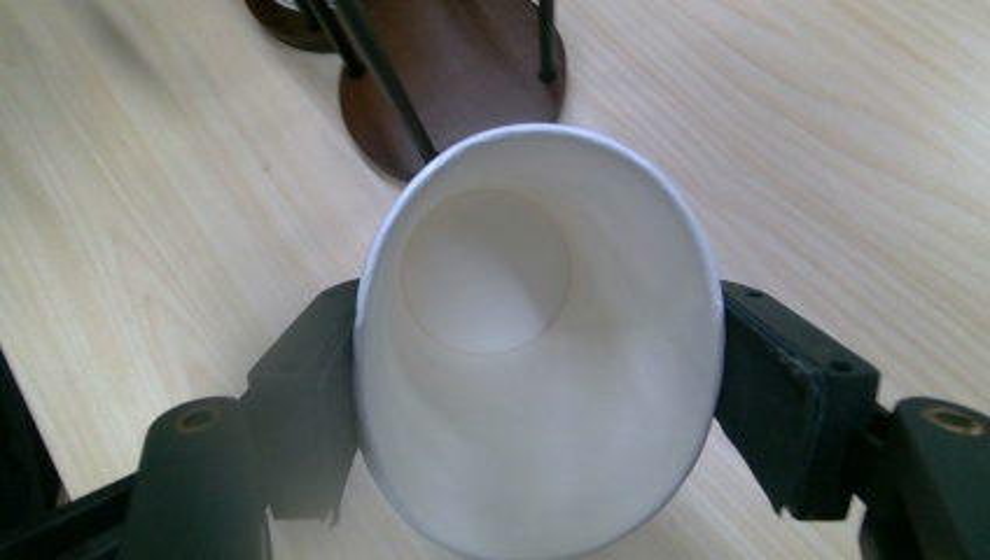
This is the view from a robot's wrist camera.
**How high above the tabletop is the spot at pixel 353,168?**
Approximately 0.0 cm.

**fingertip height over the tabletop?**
Approximately 9.7 cm.

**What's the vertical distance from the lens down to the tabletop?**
Approximately 20.7 cm.

